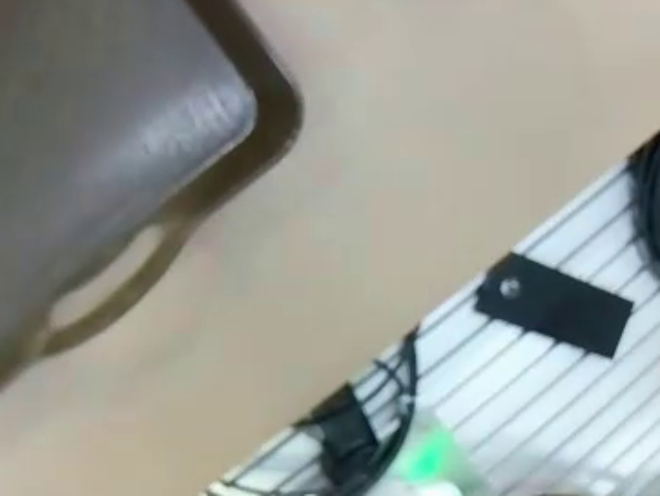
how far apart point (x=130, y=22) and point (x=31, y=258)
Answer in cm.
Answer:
13.7 cm
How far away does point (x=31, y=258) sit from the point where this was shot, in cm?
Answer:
33.9 cm
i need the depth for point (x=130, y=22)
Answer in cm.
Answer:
33.4 cm
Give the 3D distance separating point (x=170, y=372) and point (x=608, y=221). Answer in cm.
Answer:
43.1 cm
